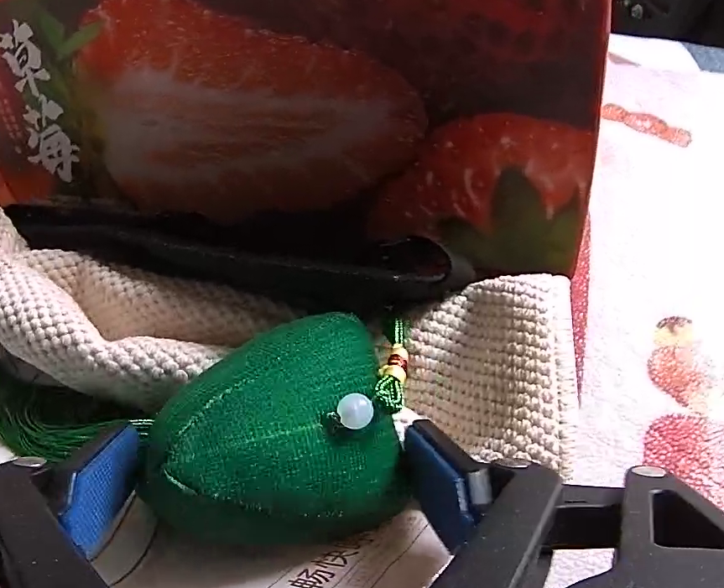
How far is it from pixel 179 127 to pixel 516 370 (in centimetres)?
16.9

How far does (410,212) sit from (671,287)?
11.4 cm

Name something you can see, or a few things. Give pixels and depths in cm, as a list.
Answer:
- tassel (31, 410): 18.9 cm
- cream knitted cloth (65, 302): 18.5 cm
- strawberry box (282, 100): 22.5 cm

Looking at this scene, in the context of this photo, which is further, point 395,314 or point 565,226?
point 565,226

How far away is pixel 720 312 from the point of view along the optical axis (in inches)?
8.86

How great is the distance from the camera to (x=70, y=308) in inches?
7.18

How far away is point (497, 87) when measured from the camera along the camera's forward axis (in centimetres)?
19.6

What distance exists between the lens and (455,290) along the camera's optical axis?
19.5 cm

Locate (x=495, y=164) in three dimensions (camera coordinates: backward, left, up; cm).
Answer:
(-21.7, -4.8, 4.5)

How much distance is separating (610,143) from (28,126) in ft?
1.004

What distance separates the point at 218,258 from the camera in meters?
0.203

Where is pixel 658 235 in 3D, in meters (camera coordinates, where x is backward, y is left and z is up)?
(-0.261, -0.135, 0.026)

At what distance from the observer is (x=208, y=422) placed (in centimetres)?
12.1

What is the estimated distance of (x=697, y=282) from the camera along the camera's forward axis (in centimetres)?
23.8

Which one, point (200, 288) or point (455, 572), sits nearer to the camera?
point (455, 572)

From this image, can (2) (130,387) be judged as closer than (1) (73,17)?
Yes

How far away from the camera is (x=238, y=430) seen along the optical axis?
0.120 meters

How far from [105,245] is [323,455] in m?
0.141
